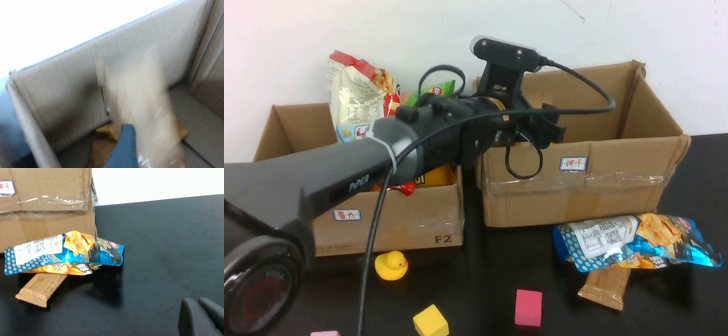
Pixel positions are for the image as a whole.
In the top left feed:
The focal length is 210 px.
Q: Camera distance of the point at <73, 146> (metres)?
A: 0.361
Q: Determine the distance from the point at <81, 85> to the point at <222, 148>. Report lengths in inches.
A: 9.8
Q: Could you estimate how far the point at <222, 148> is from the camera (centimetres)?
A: 33.8
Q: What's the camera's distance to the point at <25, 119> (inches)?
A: 6.7
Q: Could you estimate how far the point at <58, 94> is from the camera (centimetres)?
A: 24.5
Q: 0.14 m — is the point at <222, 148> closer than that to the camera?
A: no
